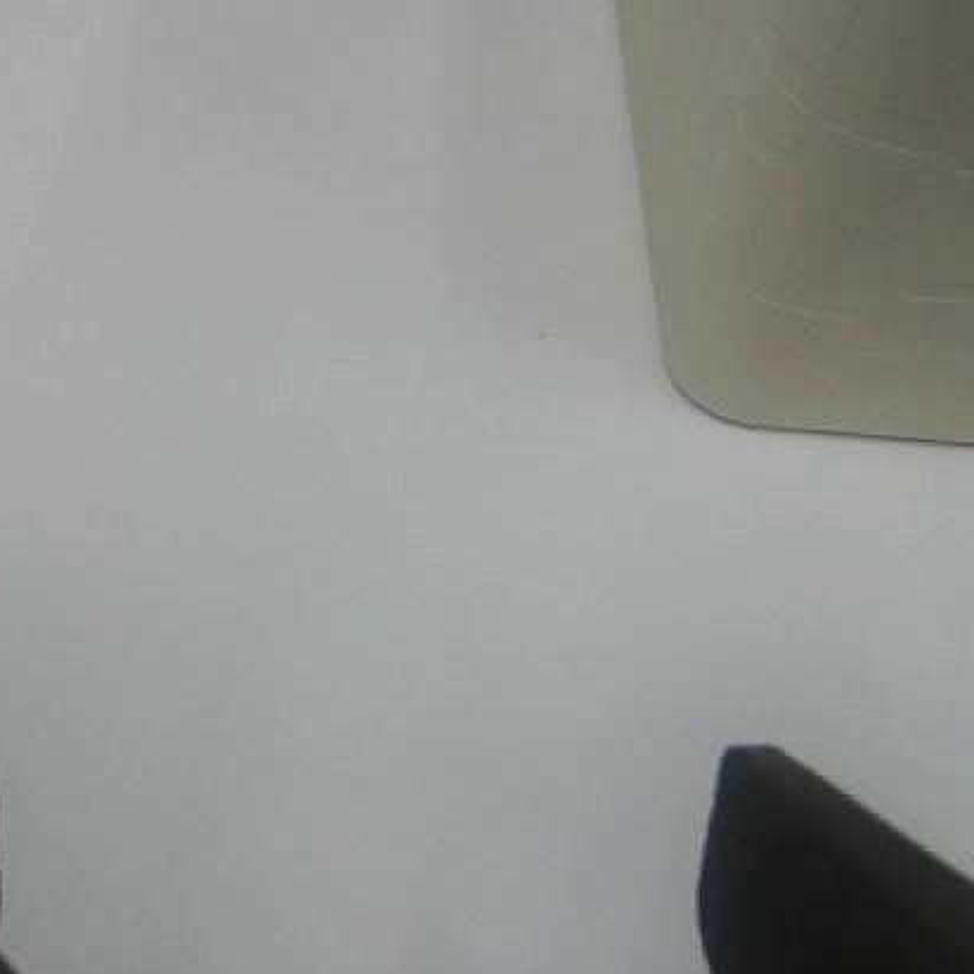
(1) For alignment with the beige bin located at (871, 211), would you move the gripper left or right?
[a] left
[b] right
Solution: [b] right
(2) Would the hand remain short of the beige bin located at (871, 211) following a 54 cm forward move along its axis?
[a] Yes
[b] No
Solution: [b] No
